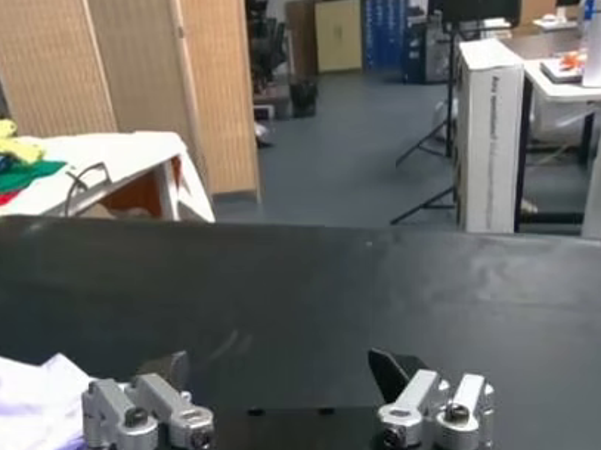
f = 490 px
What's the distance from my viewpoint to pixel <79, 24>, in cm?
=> 222.3cm or so.
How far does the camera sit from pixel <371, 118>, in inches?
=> That's 178.5in.
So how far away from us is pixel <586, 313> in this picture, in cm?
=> That's 43.8cm.
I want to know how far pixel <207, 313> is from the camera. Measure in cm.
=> 49.1cm.
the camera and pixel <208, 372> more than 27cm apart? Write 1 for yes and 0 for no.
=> 1
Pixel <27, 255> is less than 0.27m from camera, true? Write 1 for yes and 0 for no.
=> 0
